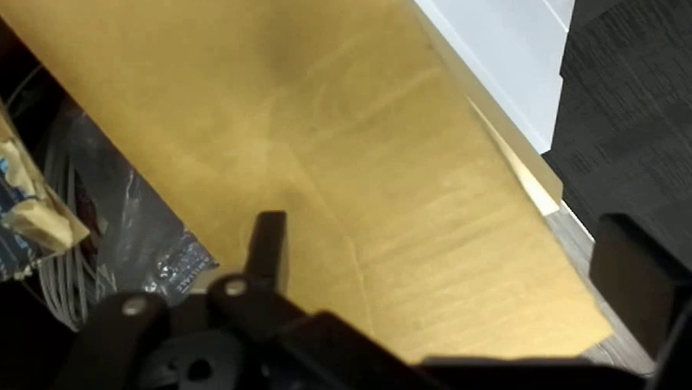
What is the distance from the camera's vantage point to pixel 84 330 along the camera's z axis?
0.100 m

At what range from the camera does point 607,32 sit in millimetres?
1218

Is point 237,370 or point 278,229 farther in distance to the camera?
point 278,229

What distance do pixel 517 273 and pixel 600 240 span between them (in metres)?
0.033

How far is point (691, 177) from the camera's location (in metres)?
1.334

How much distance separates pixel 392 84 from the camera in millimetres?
165

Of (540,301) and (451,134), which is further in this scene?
(540,301)

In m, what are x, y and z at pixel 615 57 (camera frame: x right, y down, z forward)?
(0.586, -0.299, 1.241)

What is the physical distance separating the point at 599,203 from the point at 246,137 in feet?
4.742

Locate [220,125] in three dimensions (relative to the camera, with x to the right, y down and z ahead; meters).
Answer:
(-0.039, -0.021, 0.174)

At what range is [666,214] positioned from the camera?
1.406 m

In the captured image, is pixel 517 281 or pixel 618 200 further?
pixel 618 200

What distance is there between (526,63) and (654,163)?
0.970m

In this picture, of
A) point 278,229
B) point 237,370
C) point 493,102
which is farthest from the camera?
point 493,102

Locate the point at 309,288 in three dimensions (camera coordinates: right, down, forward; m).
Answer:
(-0.012, 0.032, 0.194)

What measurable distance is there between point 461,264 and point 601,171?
1.353m

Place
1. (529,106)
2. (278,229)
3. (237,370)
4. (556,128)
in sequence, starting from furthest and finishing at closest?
(556,128) > (529,106) > (278,229) > (237,370)

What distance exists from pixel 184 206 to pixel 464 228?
0.297 feet

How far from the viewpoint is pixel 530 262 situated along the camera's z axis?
0.185 metres

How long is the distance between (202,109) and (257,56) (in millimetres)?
24

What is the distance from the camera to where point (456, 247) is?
0.185 meters

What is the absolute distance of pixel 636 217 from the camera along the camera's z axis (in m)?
1.440

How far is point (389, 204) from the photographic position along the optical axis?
0.592 feet
